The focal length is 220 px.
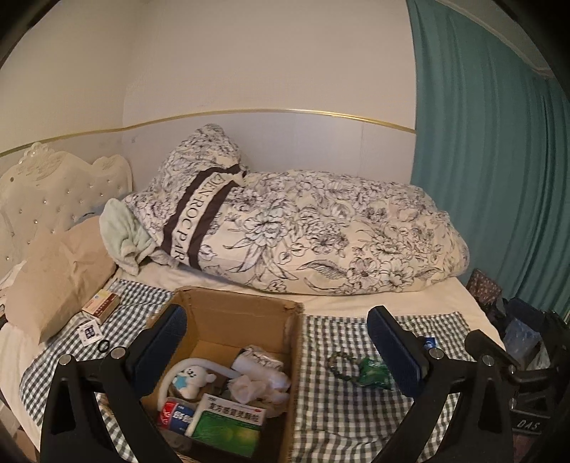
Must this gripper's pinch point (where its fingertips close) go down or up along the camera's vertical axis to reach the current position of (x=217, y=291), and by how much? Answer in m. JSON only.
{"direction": "down", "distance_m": 0.047}

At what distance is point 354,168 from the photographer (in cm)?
114.9

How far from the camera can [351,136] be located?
1077 mm

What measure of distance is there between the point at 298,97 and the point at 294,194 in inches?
29.42

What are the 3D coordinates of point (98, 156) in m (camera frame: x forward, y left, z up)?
(1.097, 1.283, 0.638)

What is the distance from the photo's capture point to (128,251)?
0.605m

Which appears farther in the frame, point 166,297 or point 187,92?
point 187,92

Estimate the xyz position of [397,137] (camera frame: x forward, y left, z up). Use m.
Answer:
(1.016, -0.697, 0.618)

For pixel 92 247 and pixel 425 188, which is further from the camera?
pixel 425 188

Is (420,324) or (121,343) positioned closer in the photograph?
(121,343)

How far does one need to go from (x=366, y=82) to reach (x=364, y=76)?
0.043 meters

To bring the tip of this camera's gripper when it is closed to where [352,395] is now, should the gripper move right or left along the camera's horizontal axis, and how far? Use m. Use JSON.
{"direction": "right", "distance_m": 0.143}

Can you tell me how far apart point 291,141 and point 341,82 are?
47.2cm

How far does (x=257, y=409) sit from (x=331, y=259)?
16.49 inches

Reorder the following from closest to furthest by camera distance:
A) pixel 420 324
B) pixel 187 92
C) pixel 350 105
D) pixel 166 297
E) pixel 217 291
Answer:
pixel 217 291 → pixel 420 324 → pixel 166 297 → pixel 350 105 → pixel 187 92

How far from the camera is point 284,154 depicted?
1.193 metres

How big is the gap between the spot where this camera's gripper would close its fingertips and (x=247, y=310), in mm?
258

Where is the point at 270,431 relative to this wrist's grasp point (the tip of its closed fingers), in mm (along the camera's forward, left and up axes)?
(125, 9, -261)

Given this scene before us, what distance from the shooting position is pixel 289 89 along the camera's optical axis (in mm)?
1027

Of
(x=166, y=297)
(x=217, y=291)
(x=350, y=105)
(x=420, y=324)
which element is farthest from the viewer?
(x=350, y=105)

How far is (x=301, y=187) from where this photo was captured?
2.393 ft

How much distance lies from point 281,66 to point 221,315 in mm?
1311

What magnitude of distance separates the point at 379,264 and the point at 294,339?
0.366m

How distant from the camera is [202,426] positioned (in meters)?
0.201

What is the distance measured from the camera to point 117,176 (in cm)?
126.1

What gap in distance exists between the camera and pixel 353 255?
22.92 inches

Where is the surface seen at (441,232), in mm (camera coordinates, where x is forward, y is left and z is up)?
(641, -608, 44)
